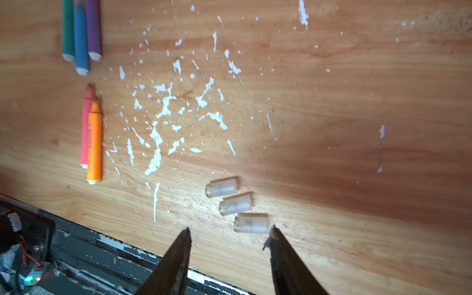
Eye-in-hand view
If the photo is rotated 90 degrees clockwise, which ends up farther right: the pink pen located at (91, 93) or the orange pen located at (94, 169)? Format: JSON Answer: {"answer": "the pink pen"}
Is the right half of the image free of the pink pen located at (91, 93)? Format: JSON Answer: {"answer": "yes"}
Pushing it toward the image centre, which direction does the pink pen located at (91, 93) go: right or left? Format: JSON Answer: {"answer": "right"}
